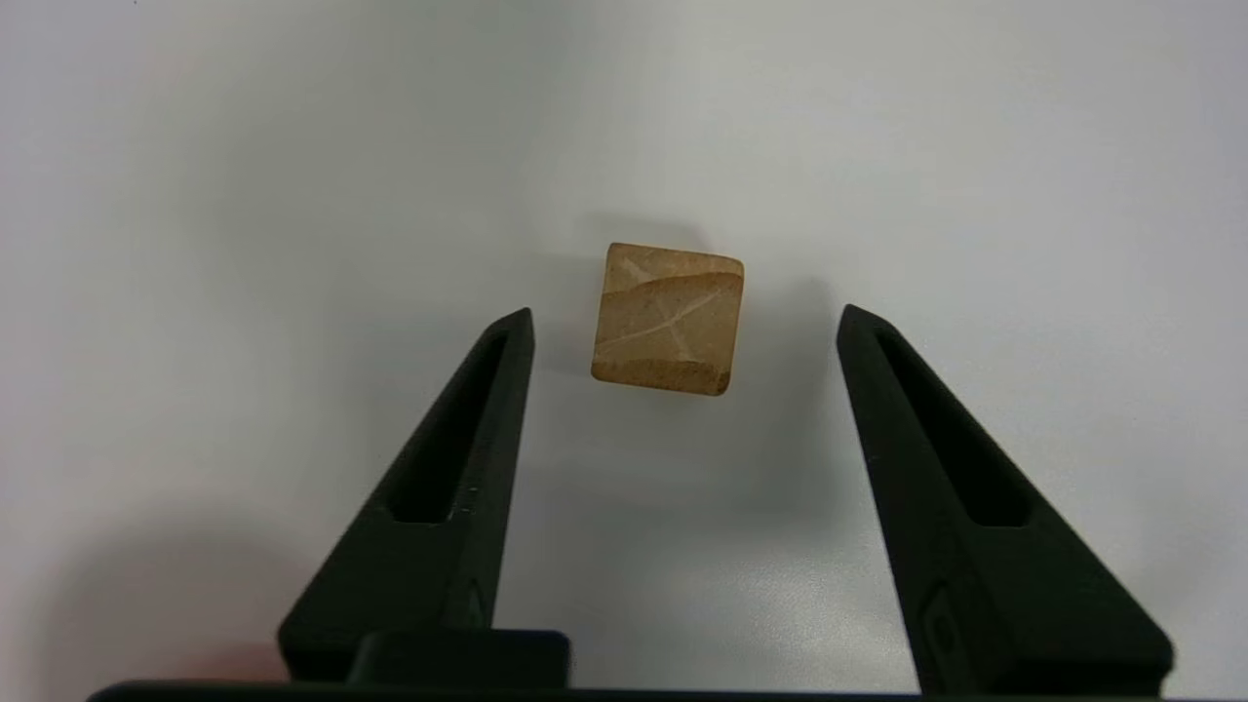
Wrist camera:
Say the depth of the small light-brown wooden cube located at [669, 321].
11.1cm or so.
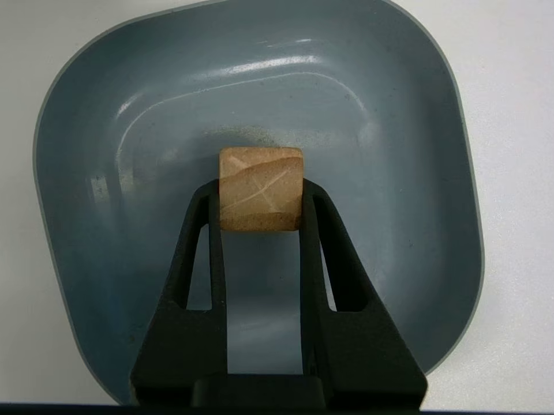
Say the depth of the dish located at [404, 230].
13.6cm or so.
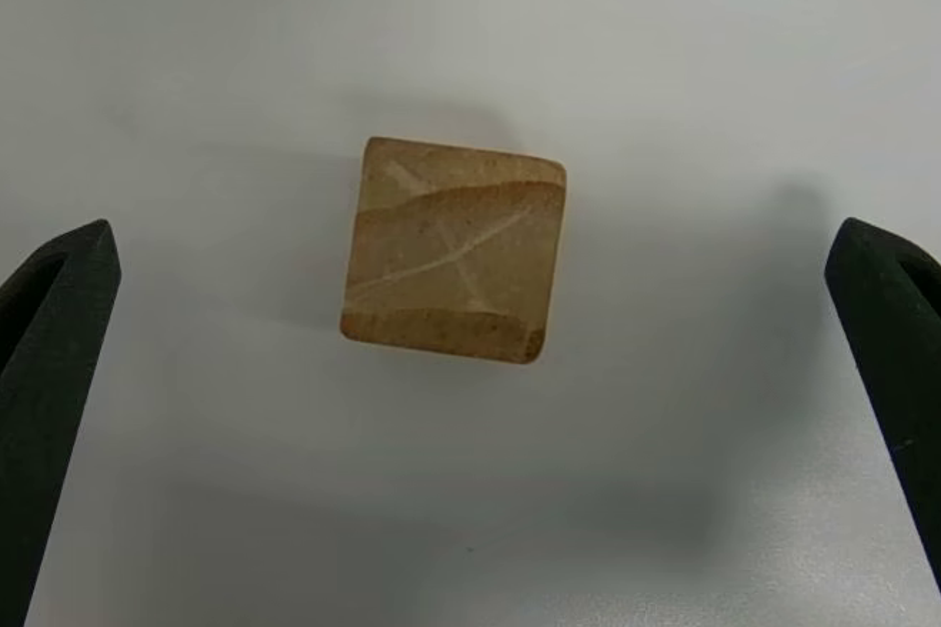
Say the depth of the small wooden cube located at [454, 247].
11.0cm or so.
